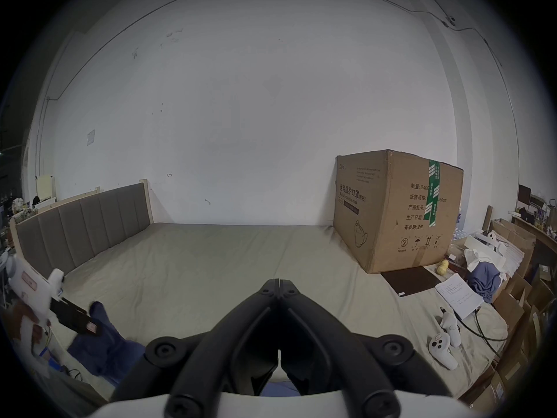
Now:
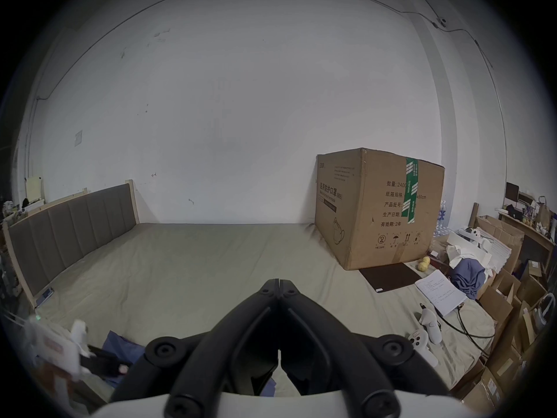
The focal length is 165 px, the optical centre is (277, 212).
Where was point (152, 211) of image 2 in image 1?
[166, 210]
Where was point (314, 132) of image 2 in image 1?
[333, 132]
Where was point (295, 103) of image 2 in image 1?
[314, 103]
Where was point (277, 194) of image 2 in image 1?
[296, 195]
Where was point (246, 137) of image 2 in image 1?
[264, 137]
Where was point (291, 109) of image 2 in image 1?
[310, 109]
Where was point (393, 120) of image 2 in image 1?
[410, 121]
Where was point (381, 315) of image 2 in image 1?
[405, 320]
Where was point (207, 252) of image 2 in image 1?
[225, 253]
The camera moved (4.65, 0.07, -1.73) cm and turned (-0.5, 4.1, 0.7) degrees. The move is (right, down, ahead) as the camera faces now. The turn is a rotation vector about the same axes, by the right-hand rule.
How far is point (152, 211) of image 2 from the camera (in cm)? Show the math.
Match in image 1: (166, 210)
Lens distortion: too large to triangulate
Depth by eye ≈ 113.5 cm
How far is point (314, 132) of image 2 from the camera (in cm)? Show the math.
Match in image 1: (333, 132)
Lens distortion: too large to triangulate
Depth by eye ≈ 104.9 cm
